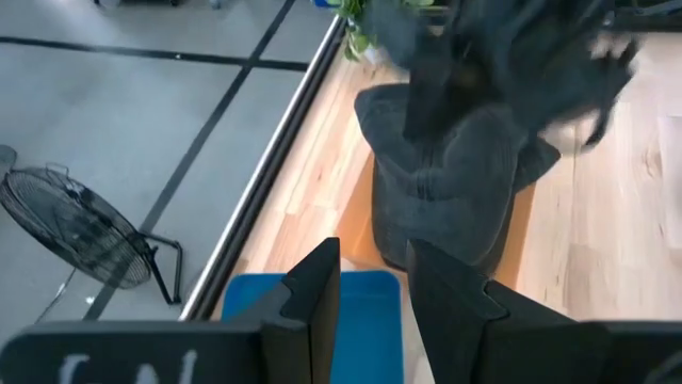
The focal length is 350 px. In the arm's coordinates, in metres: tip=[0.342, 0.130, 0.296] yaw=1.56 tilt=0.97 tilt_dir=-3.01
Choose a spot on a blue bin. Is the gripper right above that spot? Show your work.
Blue bin: at (368, 347)
Going straight down, the gripper lands at: (415, 378)
Offset right in the image ≈ -0.047 m
Offset up in the image ≈ 0.031 m
Image right, in the arm's axes = (cos(yaw), sin(yaw)) = (cos(1.56), sin(1.56)) = (0.011, 1.000)
Image up, in the arm's axes = (-sin(yaw), cos(yaw)) = (-1.000, 0.011)
Move = offset right · image right + offset up · image up = -0.047 · (0.011, 1.000) + 0.031 · (-1.000, 0.011) = (-0.032, -0.047) m
Goal = tip + move = (0.342, 0.130) + (-0.032, -0.047) = (0.310, 0.083) m
Distance to move = √((-0.032)² + (-0.047)²) = 0.057 m
Lined up (within 0.02 m)? 0.057 ≥ 0.02, so no
